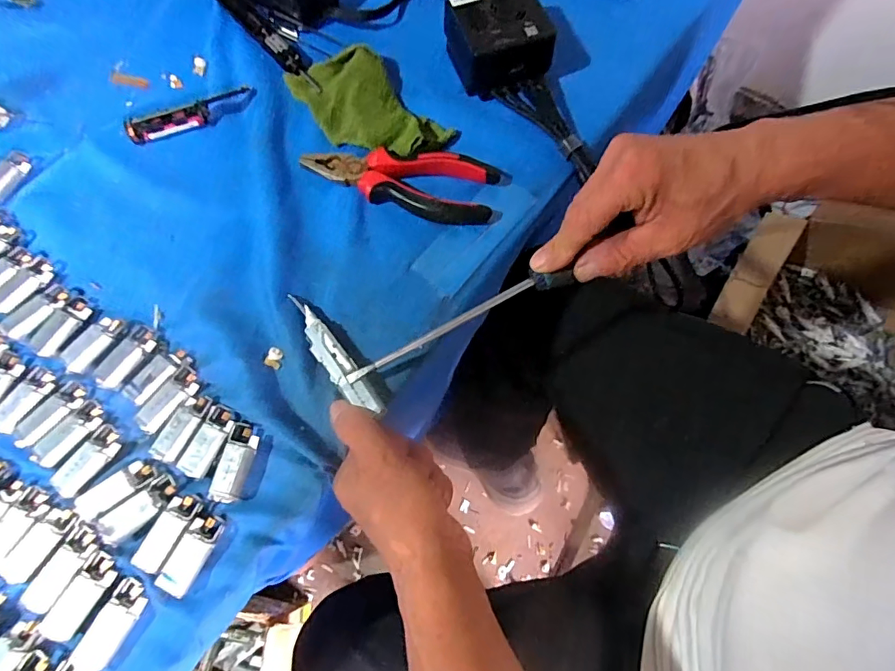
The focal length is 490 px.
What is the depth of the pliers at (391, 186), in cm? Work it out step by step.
Opposite edges: (299, 163), (500, 213)
Real size parallel to the image plane ≈ 16.5 cm
Size in pixels = sqrt((500 - 299)^2 + (213 - 163)^2) = 207 px
Depth = focal length * real size / size in pixels = 490 * 16.5 / 207 = 39.1 cm
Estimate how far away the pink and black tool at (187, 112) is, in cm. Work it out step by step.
Opposite edges: (123, 127), (252, 91)
Real size parallel to the image plane ≈ 11.4 cm
Size in pixels = sqrt((252 - 123)^2 + (127 - 91)^2) = 134 px
Depth = focal length * real size / size in pixels = 490 * 11.4 / 134 = 41.7 cm
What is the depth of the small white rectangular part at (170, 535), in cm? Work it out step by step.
Opposite edges: (190, 495), (140, 569)
Real size parallel to the image plane ≈ 5.6 cm
Size in pixels = sqrt((190 - 140)^2 + (569 - 495)^2) = 89 px
Depth = focal length * real size / size in pixels = 490 * 5.6 / 89 = 30.8 cm
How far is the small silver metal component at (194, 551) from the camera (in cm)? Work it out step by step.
Opposite edges: (215, 515), (166, 593)
Real size parallel to the image plane ≈ 5.6 cm
Size in pixels = sqrt((215 - 166)^2 + (593 - 515)^2) = 92 px
Depth = focal length * real size / size in pixels = 490 * 5.6 / 92 = 29.8 cm
